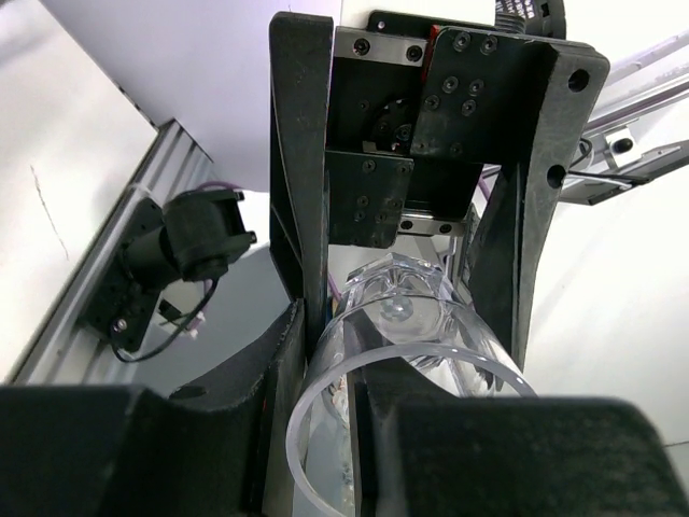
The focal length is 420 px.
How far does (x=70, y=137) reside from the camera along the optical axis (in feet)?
1.539

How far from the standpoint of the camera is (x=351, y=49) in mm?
151

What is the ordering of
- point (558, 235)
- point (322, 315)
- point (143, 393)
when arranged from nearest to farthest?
point (143, 393)
point (322, 315)
point (558, 235)

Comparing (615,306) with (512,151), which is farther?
(615,306)

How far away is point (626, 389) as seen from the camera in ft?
4.327

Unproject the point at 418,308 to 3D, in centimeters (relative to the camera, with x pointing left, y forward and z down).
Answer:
(-2.1, 11.9, 1.3)

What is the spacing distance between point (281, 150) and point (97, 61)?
1.972ft

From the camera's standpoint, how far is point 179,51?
59.2 cm

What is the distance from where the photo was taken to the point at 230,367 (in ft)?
0.290

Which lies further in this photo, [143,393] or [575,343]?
[575,343]

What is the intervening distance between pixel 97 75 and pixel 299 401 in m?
0.605

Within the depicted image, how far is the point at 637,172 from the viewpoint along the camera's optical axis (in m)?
0.549

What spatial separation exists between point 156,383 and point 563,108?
0.457 meters

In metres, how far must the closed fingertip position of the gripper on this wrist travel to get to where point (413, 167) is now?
0.079

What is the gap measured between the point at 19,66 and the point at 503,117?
513mm

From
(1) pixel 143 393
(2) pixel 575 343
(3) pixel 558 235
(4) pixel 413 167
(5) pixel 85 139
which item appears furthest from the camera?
(2) pixel 575 343

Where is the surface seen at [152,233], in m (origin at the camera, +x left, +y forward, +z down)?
(0.205, 0.452, -0.030)

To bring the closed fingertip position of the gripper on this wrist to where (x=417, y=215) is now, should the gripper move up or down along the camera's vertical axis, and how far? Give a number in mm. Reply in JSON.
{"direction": "up", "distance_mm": 39}

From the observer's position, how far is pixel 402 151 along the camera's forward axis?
17.6cm

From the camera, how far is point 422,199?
20.0 cm

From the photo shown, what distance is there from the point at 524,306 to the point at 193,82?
62.6 centimetres

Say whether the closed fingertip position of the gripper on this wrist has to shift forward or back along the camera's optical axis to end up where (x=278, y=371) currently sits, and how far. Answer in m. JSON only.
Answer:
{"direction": "back", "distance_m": 0.062}

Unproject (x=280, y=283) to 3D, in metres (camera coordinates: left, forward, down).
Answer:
(0.118, 0.797, 0.043)

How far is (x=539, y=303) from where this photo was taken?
3.420ft

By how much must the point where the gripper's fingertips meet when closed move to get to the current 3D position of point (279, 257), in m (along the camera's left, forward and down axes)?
(0.022, 0.036, -0.019)

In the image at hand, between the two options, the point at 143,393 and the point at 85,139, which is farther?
the point at 85,139

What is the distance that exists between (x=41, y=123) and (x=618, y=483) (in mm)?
556
